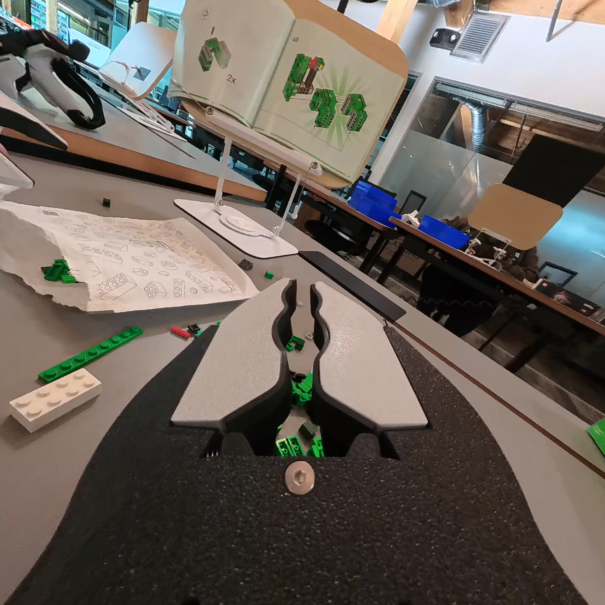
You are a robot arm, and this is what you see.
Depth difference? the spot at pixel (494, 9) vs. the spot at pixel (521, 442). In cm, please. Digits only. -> 243
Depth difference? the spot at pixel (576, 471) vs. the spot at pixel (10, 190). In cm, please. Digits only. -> 6
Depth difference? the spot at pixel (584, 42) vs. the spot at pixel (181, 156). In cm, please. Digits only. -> 181
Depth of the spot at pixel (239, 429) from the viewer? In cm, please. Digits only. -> 6
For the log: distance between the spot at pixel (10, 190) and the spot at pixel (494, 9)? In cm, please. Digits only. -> 459
